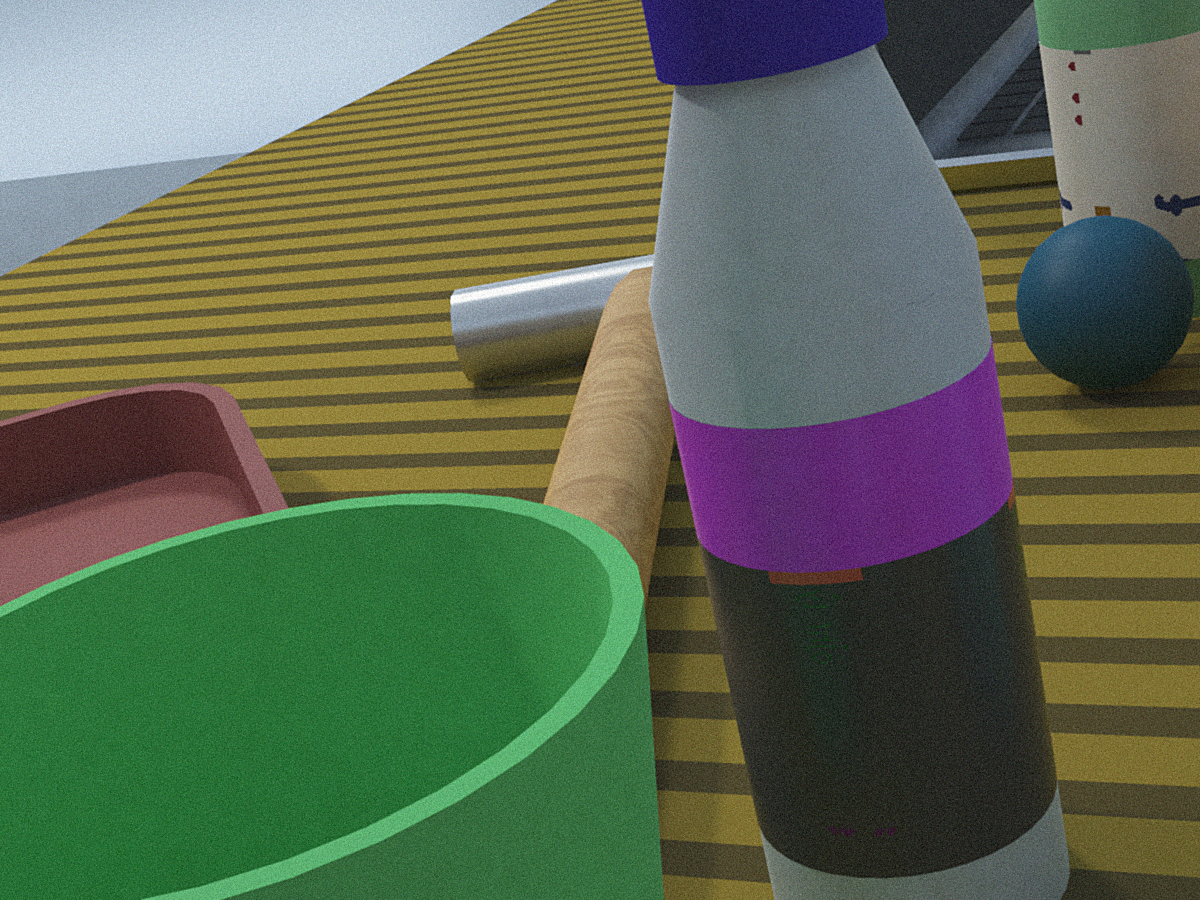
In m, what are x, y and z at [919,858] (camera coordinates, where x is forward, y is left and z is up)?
(0.272, -0.044, -0.056)

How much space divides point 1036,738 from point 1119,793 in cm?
3.9

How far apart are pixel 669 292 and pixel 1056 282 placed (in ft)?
0.697

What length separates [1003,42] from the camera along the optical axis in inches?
30.57

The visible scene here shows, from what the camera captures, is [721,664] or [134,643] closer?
[134,643]

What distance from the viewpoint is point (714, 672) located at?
0.374m

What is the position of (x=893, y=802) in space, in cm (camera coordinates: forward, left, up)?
(26.9, -4.0, -4.7)

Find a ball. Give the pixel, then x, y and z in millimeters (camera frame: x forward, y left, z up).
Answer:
(1105, 302), at (442, -112, 33)

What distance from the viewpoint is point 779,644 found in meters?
0.266

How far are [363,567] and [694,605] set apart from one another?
0.579 feet

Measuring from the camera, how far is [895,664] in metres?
0.262

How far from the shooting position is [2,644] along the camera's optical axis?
22.4cm

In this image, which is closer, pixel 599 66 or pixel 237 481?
pixel 237 481

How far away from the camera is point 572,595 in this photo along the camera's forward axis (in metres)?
0.215

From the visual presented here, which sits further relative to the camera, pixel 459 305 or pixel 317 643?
pixel 459 305

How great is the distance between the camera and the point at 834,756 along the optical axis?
0.269m

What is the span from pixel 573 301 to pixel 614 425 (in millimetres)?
120

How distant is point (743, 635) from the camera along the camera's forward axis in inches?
10.67
